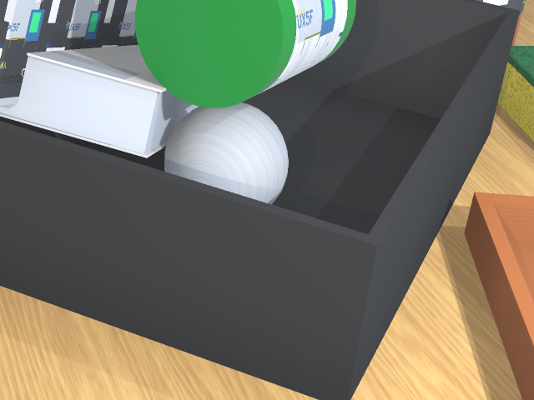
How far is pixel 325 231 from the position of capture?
369mm

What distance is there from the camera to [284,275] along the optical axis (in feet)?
1.263

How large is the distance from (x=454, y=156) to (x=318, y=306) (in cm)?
13.7

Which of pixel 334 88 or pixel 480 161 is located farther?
pixel 334 88

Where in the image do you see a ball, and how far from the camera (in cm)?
(229, 151), 46.2 cm

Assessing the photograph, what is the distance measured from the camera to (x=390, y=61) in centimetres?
61.1

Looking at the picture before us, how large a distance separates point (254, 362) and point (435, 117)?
0.835 ft

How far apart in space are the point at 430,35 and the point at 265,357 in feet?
0.848

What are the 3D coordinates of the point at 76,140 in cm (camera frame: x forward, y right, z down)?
(53.1, -9.5, -3.0)

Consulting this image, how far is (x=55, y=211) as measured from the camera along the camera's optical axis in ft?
1.356

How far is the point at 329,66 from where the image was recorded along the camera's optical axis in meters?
0.627

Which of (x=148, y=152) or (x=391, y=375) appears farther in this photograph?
(x=148, y=152)

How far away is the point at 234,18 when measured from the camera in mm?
437

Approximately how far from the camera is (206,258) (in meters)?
0.395

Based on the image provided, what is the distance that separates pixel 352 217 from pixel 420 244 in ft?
0.176

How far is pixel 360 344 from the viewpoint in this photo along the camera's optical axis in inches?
15.43

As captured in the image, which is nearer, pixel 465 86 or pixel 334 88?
pixel 465 86

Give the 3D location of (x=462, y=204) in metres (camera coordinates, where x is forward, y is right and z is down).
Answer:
(0.542, 0.099, 0.002)
